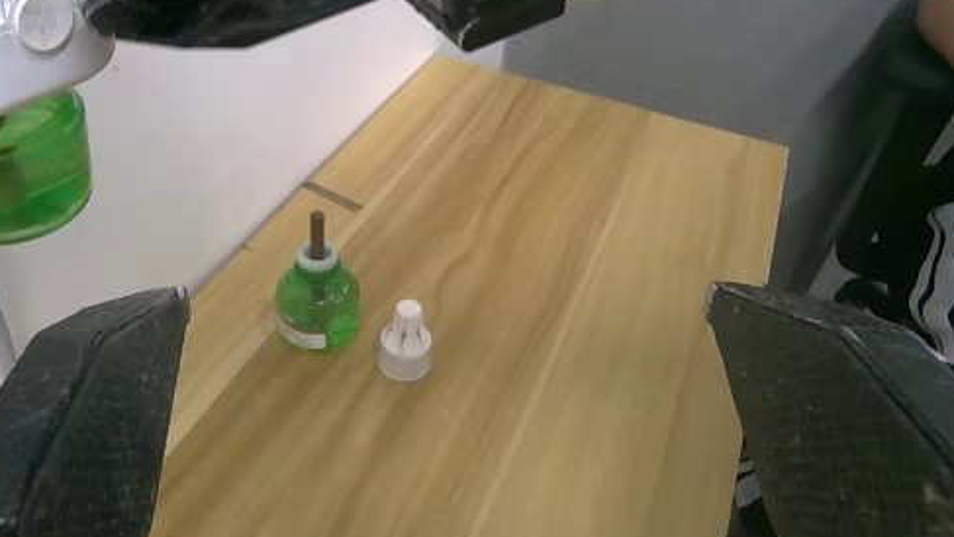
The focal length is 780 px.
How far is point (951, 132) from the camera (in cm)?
88.8
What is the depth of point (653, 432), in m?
0.387
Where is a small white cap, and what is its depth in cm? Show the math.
Location: (402, 340)
Edge pixels: (379, 341), (431, 341)
Apparent size = 431 - 379 = 52 px
True size ≈ 2.7 cm
Distance from the camera = focal length * true size / apparent size = 780 * 2.7 / 52 = 40.5 cm
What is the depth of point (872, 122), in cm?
90.2
